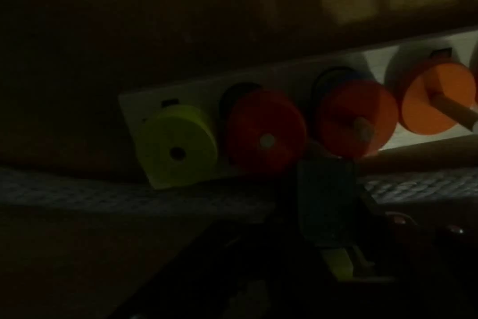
Edge to edge, the yellow-green disc @ column 177, row 145 spans 0.036 m.
The distance from the camera to the yellow-green disc @ column 177, row 145 is 0.146 m.
Looking through the camera, the peg board @ column 387, row 62 is about 0.155 m away.
